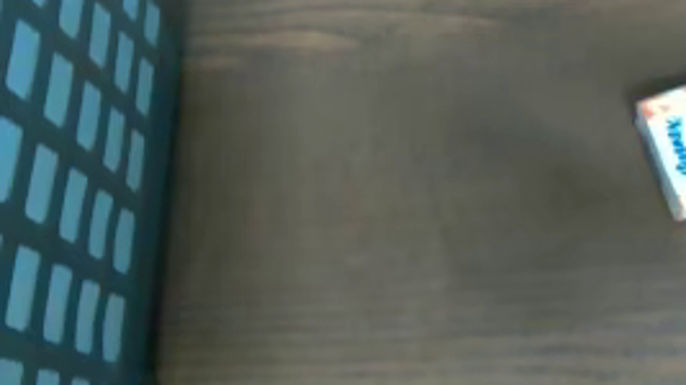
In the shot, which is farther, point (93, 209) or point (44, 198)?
point (93, 209)

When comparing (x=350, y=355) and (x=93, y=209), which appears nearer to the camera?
(x=93, y=209)

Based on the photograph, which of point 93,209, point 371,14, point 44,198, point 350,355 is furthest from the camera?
point 371,14

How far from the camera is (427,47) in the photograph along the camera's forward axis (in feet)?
1.391

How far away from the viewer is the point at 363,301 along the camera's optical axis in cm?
39.1

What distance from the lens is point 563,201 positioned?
1.231 feet

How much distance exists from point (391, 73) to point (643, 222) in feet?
0.483

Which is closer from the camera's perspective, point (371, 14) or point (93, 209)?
point (93, 209)

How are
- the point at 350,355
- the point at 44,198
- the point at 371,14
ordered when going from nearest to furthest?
1. the point at 44,198
2. the point at 350,355
3. the point at 371,14

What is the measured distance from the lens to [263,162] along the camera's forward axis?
43.1cm

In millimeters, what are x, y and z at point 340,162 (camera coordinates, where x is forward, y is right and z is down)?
(417, 1, -15)

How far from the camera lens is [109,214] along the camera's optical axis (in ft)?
1.210

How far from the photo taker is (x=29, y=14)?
30.9 cm

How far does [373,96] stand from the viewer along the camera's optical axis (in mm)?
424

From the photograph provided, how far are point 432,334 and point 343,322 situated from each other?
42 millimetres

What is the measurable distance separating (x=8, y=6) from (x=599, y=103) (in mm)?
247

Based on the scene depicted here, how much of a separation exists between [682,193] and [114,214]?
237 mm

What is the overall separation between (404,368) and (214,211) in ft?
0.409

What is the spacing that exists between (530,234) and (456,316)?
0.163ft

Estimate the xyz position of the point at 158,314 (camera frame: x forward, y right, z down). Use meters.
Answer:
(0.421, -0.083, 0.056)

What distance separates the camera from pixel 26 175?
306 millimetres

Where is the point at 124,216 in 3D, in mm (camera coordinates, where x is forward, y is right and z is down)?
(384, -90, 9)

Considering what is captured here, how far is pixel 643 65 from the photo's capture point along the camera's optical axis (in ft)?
1.260
